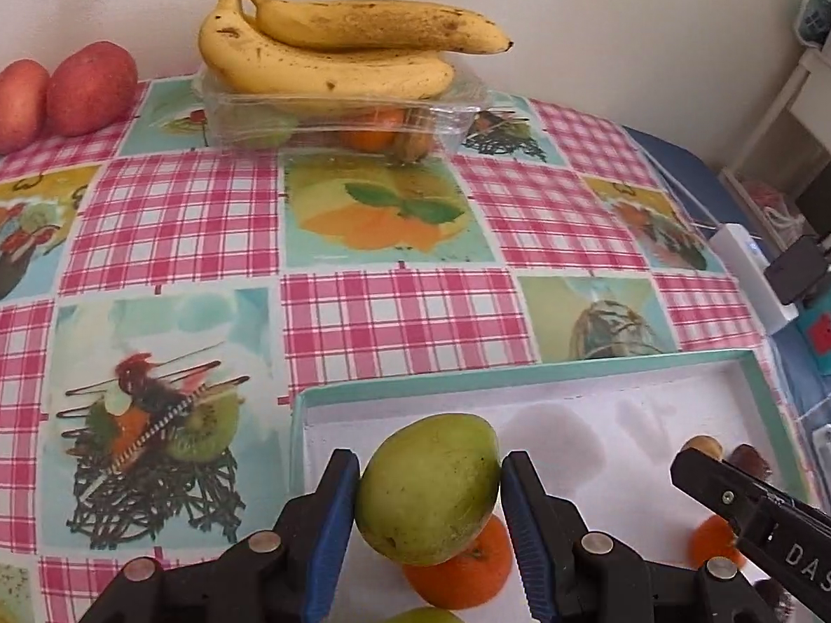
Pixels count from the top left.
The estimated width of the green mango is 4 cm.
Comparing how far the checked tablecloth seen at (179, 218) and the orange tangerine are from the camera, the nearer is the orange tangerine.
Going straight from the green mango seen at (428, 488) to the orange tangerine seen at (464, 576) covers 5 cm.
